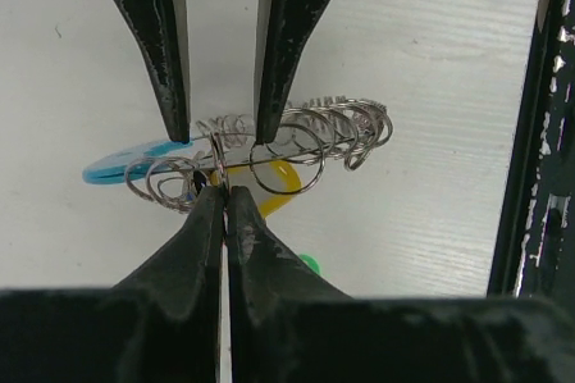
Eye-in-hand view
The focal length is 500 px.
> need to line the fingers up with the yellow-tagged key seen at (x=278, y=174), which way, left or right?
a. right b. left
a
